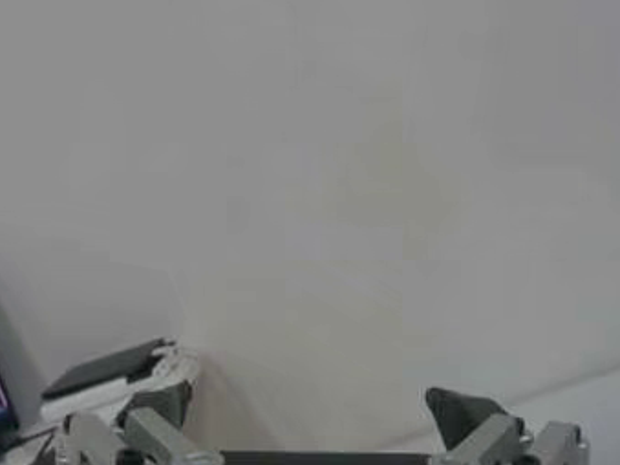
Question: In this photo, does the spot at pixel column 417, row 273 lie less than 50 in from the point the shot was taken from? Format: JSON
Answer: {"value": true}

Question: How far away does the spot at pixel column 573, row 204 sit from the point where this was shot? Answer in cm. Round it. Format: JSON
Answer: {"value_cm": 65}

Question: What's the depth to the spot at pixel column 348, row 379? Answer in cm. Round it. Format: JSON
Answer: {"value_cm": 72}

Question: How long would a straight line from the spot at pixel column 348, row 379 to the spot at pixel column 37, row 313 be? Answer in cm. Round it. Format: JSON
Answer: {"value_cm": 40}

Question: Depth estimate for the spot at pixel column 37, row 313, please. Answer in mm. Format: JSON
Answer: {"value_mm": 753}

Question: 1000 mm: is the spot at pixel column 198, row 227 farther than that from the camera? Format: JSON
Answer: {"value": false}

